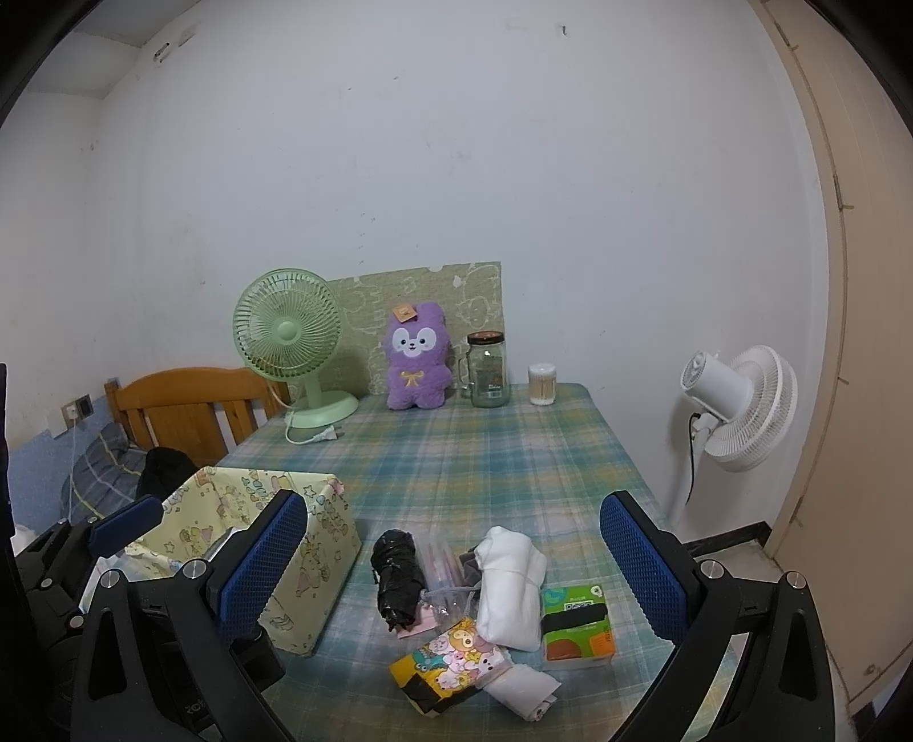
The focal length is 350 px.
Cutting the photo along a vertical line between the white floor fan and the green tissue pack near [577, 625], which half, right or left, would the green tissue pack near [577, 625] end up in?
left
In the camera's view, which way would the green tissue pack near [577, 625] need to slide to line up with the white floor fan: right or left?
right
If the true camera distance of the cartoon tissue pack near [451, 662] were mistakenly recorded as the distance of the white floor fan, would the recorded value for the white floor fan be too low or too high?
too low
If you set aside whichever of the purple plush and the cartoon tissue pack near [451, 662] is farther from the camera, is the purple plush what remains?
no
